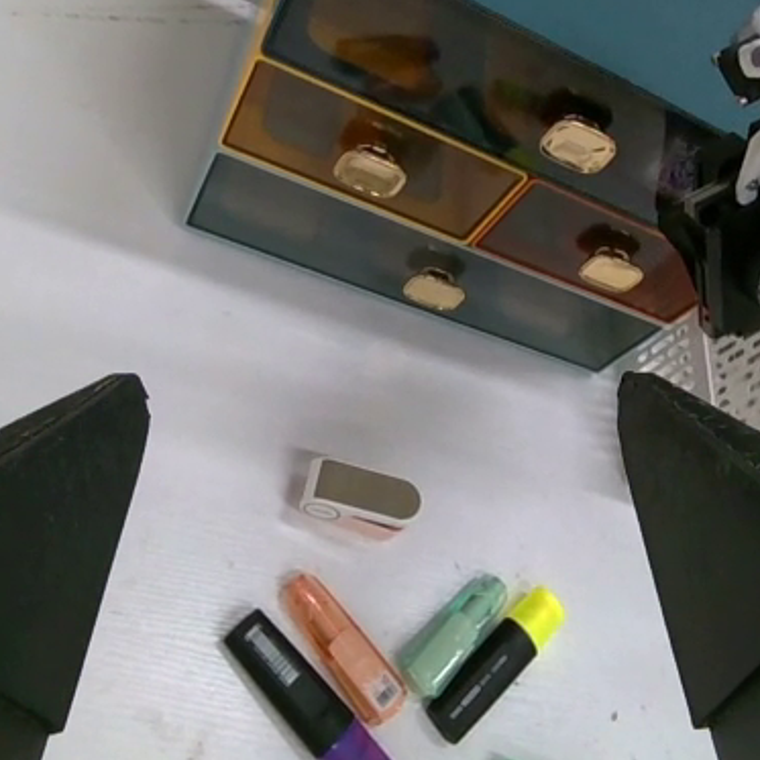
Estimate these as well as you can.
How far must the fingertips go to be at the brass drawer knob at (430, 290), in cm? 37.2 centimeters
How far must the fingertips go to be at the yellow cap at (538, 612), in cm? 37.0 centimeters
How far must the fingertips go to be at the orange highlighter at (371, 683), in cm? 31.1 centimeters
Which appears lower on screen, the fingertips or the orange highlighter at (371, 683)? the orange highlighter at (371, 683)
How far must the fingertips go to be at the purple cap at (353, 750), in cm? 30.8 centimeters
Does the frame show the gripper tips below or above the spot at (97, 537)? above
